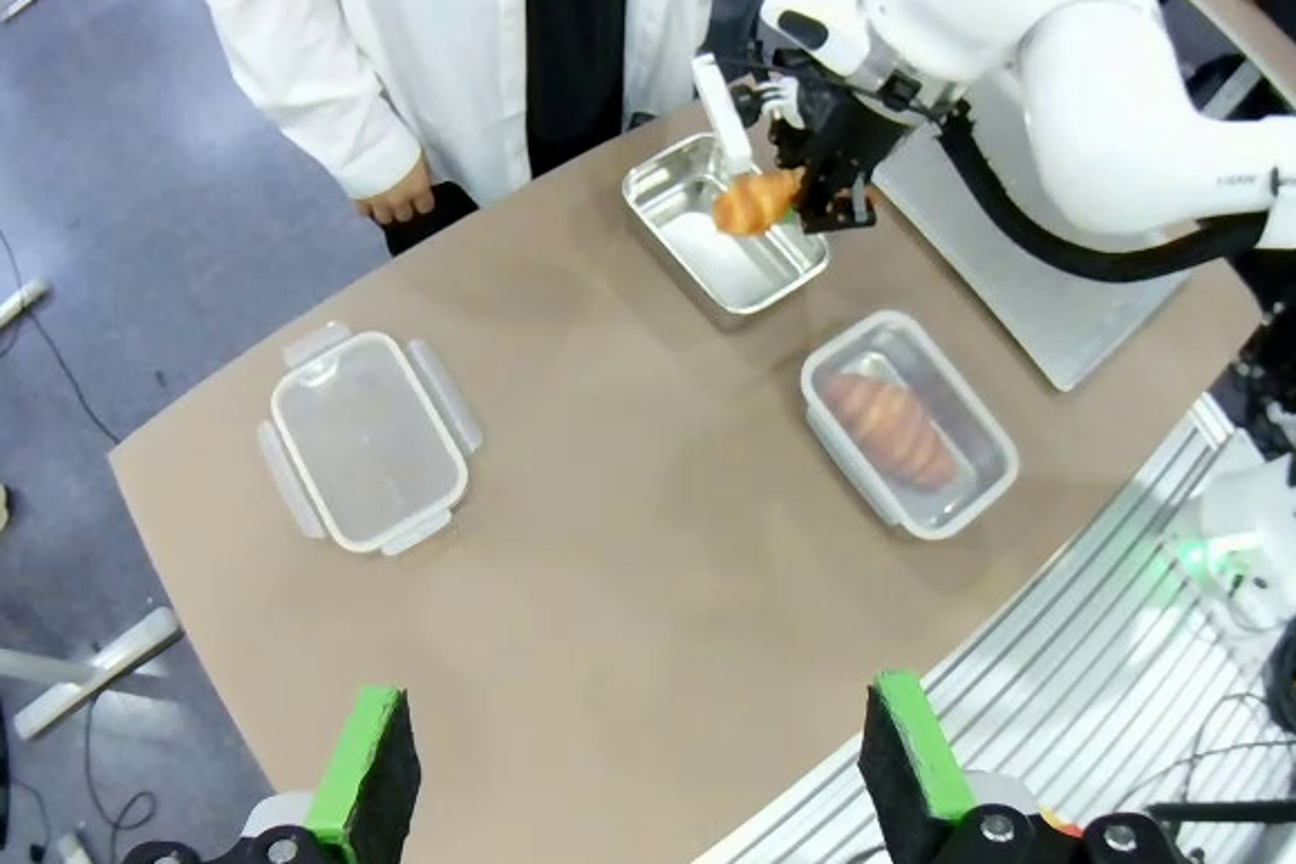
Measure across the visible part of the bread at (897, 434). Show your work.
Actual size ≈ 13.0 cm
Opposite edges: (850, 374), (939, 486)
Size in the image = sqrt((939 - 850)^2 + (486 - 374)^2) = 143 px
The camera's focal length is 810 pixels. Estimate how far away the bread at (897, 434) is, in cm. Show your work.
Depth = focal length * actual size / size in the image = 810 * 13.0 / 143 = 73.6 cm
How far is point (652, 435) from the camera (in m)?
0.704
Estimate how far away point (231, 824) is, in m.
1.335
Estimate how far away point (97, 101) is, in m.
1.844
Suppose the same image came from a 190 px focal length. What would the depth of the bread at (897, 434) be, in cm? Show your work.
Depth = focal length * actual size / size in the image = 190 * 13.0 / 143 = 17.3 cm
